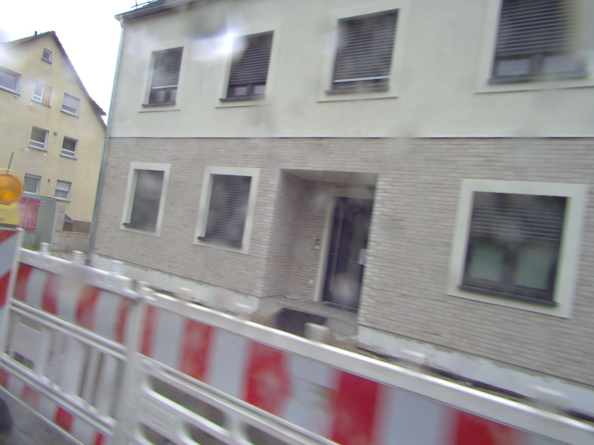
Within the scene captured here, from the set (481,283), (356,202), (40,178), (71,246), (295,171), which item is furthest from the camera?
(40,178)

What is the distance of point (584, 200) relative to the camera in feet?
15.8

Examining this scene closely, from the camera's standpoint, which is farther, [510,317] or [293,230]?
[293,230]

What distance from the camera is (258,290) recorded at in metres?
6.86

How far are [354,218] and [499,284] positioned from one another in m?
2.92

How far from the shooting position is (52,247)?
11771mm

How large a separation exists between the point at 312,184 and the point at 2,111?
2244cm

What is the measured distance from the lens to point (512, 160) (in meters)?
5.23

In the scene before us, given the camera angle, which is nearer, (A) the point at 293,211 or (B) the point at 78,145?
(A) the point at 293,211

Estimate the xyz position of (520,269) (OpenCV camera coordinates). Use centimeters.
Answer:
(310, 63, 524)

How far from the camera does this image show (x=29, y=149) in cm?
2220

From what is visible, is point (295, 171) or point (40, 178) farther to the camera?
point (40, 178)

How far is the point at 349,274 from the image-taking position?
24.3ft

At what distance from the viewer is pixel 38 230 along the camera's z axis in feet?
37.7

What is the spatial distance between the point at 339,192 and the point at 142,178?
15.9 ft

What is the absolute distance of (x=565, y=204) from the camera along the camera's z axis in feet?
16.4

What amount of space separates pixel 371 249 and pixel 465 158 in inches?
73.9

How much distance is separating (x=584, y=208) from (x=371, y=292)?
9.66ft

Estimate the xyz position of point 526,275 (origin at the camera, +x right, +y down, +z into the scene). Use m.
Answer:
(3.14, 0.71, 5.17)

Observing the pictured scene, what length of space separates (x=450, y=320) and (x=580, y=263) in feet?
5.61

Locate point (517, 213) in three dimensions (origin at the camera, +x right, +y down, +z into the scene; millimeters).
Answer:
(3056, -123, 5247)

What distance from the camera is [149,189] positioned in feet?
28.8

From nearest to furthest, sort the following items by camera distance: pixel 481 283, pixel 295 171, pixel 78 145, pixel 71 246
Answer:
pixel 481 283, pixel 295 171, pixel 71 246, pixel 78 145
